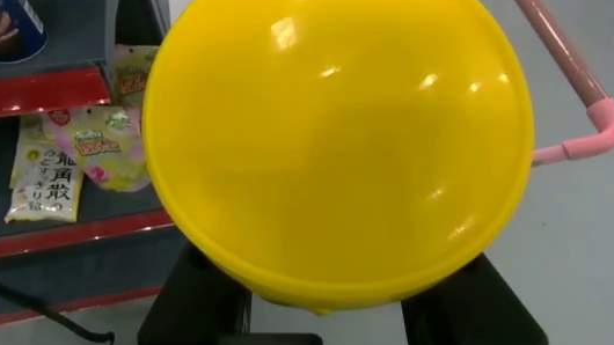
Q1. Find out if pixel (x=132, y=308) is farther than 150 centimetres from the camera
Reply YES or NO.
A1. NO

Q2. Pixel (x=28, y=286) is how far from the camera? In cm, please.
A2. approx. 100.3 centimetres

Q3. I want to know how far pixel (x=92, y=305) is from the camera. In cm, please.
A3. approx. 103.7 centimetres

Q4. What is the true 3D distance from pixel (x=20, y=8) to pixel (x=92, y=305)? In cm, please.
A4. approx. 93.2 centimetres

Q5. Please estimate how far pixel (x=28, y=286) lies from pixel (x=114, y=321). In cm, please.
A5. approx. 24.8 centimetres

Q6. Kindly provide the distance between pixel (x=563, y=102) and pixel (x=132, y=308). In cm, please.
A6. approx. 194.4 centimetres

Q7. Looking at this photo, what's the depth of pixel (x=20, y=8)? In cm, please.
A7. approx. 34.5 centimetres

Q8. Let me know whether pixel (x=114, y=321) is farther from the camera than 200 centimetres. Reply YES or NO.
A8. NO

